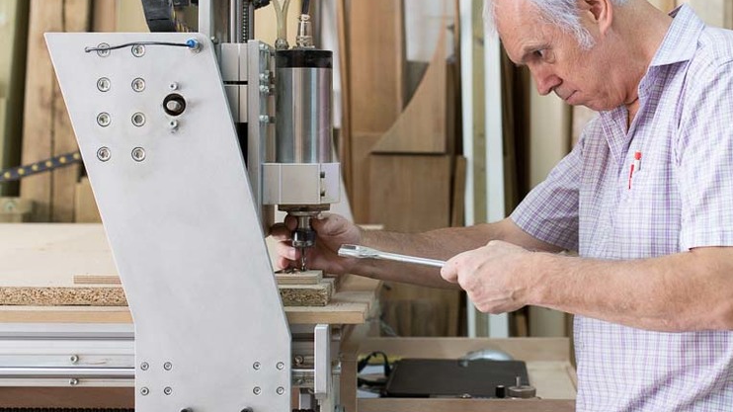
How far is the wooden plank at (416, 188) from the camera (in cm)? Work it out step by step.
Endpoints: (368, 193), (452, 193)
Physical size ~ 28.6 cm
Size in the image = 452 - 368 = 84 px
Focal length ~ 990 px
Depth = focal length * physical size / size in the image = 990 * 28.6 / 84 = 337.1 cm
